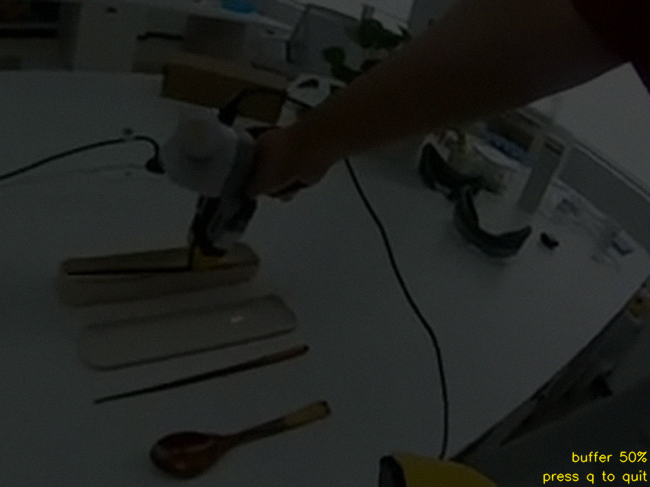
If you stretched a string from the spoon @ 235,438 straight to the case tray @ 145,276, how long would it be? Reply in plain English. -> Looks like 214 millimetres.
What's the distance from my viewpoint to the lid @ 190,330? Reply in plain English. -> Close to 469 millimetres.
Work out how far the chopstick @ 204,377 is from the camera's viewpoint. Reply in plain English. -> It's roughly 427 millimetres from the lens.
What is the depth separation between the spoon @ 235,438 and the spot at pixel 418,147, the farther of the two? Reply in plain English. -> The gap is 805 millimetres.
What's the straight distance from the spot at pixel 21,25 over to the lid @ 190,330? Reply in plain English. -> Approximately 5292 millimetres.
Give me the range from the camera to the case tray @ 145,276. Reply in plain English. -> It's about 492 millimetres away.
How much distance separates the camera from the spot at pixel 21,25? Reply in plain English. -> The camera is 4020 millimetres from the spot at pixel 21,25.
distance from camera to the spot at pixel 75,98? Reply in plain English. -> About 907 millimetres from the camera.
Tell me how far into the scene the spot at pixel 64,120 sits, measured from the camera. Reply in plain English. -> Looks like 792 millimetres.
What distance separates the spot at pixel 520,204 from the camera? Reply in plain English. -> The depth is 1299 millimetres.
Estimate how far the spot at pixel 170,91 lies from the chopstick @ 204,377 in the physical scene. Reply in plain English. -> I get 872 millimetres.
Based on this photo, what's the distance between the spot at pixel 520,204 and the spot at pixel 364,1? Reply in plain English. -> Estimated: 3187 millimetres.
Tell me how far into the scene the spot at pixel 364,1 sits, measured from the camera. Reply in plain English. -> Looks like 3800 millimetres.
